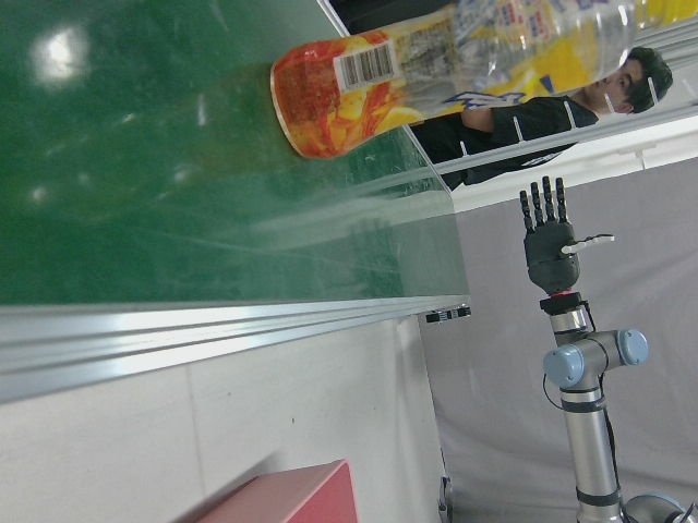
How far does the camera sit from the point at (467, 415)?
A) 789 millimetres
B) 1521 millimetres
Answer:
B) 1521 millimetres
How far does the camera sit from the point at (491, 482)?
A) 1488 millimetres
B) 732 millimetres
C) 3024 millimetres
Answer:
A) 1488 millimetres
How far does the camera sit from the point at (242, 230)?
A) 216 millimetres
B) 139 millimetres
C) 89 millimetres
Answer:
A) 216 millimetres
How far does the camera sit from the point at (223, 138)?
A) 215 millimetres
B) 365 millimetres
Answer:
A) 215 millimetres
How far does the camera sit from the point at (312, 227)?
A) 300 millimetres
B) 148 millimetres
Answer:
A) 300 millimetres
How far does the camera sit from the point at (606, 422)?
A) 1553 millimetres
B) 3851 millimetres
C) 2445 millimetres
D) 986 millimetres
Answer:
D) 986 millimetres
